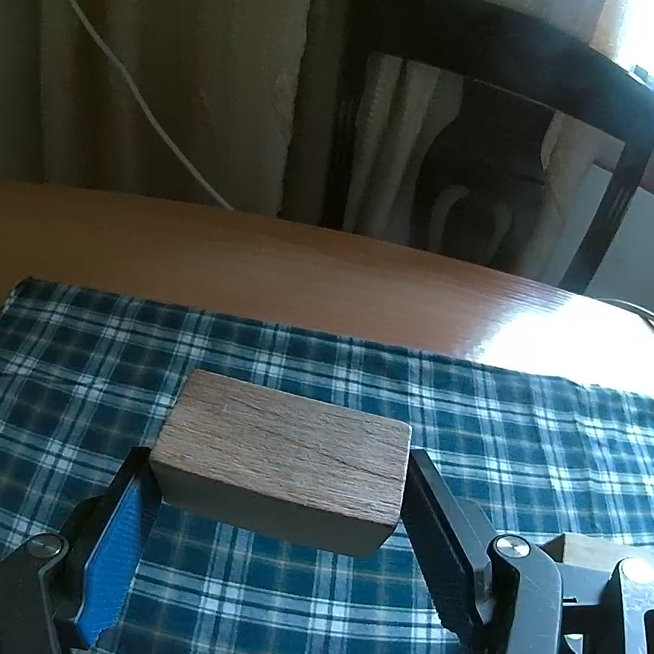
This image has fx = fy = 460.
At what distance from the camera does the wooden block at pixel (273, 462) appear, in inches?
4.1 in

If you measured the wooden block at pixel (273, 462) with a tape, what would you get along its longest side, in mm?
59 mm

